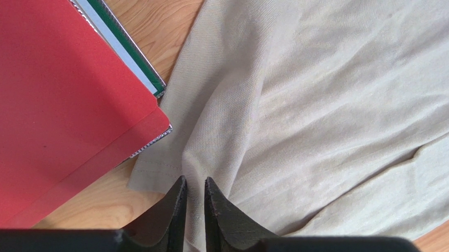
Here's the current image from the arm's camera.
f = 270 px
Should the gripper move right or left so that it ends up closer to the cloth seen at (308, 105)? Right.
is the red plastic folder seen at (46, 113) right of the gripper? No.
Imagine the robot picked up the cloth seen at (308, 105) and placed it at the red plastic folder seen at (46, 113). Would it have moved the object closer to the camera or farther from the camera? Closer.
